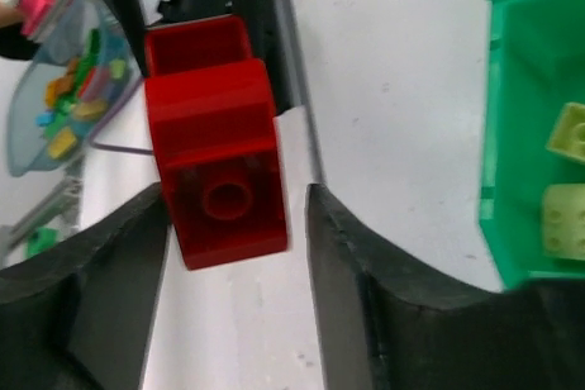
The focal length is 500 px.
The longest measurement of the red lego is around 3.1 inches.
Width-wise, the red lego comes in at 1.2 inches.
